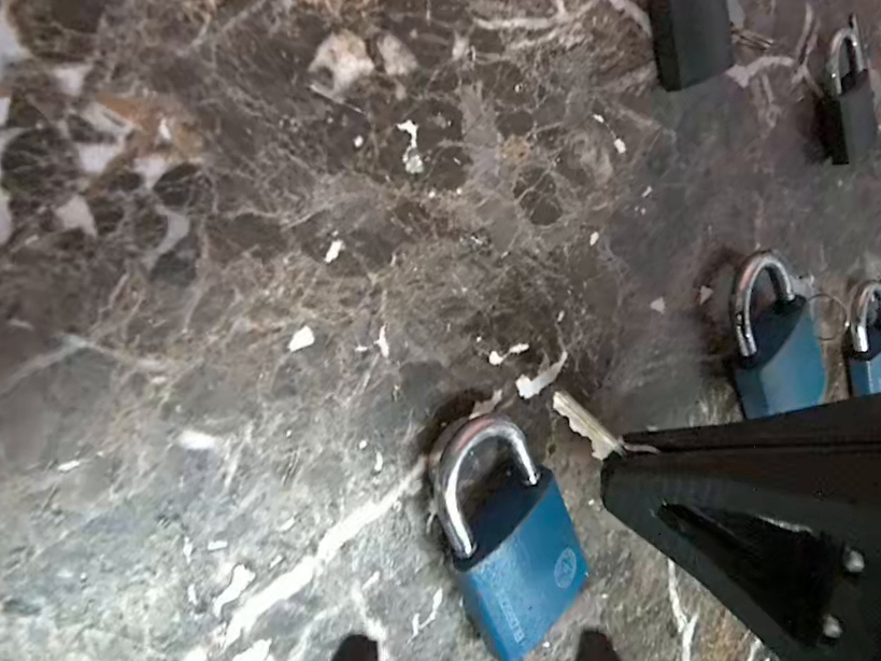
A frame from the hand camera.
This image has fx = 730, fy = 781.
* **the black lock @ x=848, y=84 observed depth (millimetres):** 313
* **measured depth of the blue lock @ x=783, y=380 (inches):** 10.9
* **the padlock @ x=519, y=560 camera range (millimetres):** 194
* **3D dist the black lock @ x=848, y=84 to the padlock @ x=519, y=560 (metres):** 0.241
